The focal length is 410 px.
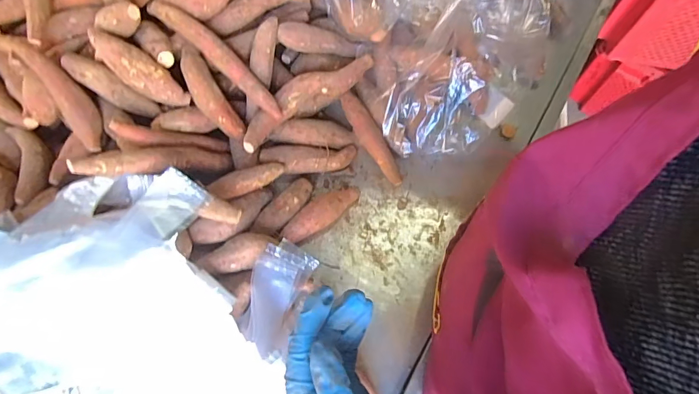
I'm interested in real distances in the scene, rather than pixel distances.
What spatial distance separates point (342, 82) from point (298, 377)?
0.36m

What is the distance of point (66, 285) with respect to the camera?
1.297ft

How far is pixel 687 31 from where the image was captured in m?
1.07

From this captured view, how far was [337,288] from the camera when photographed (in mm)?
488

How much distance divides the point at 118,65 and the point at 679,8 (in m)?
1.27

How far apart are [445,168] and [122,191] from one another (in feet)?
1.27

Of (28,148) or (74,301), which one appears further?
(28,148)

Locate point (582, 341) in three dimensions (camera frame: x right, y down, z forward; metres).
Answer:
(0.093, 0.057, 0.163)

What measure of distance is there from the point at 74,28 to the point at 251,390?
0.48m

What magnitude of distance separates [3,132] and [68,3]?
0.588 feet

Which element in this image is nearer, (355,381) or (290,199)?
(355,381)

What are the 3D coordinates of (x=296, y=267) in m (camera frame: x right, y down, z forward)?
(-0.060, 0.080, 0.466)

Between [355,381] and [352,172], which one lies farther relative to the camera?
[352,172]

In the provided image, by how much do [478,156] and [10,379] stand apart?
0.57 m

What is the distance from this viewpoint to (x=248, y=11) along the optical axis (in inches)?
20.83

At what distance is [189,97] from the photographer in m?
0.50

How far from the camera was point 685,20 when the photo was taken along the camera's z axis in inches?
41.27

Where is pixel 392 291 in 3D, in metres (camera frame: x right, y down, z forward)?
(0.052, 0.113, 0.492)

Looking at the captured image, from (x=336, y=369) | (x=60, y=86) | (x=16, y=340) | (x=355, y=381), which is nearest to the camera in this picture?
(x=336, y=369)

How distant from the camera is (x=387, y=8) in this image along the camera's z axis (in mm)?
508

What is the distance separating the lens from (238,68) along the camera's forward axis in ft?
1.61

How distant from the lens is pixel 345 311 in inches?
11.21

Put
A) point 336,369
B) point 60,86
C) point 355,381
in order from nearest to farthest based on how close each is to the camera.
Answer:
point 336,369, point 355,381, point 60,86
